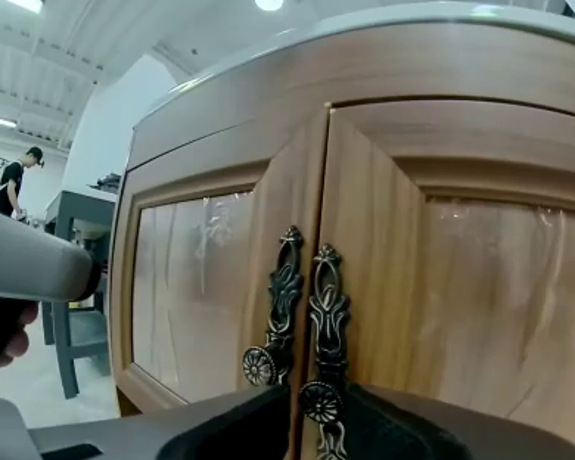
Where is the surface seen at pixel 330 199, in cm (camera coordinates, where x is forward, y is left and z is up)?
(11.4, -2.2, 1.6)

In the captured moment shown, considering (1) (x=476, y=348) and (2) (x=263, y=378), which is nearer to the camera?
(1) (x=476, y=348)

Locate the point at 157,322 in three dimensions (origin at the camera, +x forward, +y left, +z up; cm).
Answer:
(19.0, 12.9, -8.4)

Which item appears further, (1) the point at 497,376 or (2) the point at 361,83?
(2) the point at 361,83

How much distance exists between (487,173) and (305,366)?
0.138 meters

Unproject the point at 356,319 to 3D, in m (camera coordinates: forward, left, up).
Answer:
(0.097, -0.033, -0.043)

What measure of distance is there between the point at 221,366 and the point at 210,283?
61 millimetres

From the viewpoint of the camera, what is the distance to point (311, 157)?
126mm

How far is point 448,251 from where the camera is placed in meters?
0.094

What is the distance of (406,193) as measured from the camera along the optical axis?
96 mm

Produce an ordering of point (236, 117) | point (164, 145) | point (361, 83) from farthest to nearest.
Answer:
point (164, 145), point (236, 117), point (361, 83)

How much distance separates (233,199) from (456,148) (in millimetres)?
139

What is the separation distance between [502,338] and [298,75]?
0.671 feet

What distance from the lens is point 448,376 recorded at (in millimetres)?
75

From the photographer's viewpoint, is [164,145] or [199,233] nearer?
[199,233]

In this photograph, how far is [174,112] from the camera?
0.756ft

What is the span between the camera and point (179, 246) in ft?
0.611

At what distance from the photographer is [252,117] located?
0.529 feet

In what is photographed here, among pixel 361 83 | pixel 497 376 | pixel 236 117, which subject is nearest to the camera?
pixel 497 376

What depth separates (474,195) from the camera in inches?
3.20

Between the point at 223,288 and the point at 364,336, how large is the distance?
0.100 m

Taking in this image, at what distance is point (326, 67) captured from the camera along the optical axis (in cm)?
13.8

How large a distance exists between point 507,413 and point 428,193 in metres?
0.123
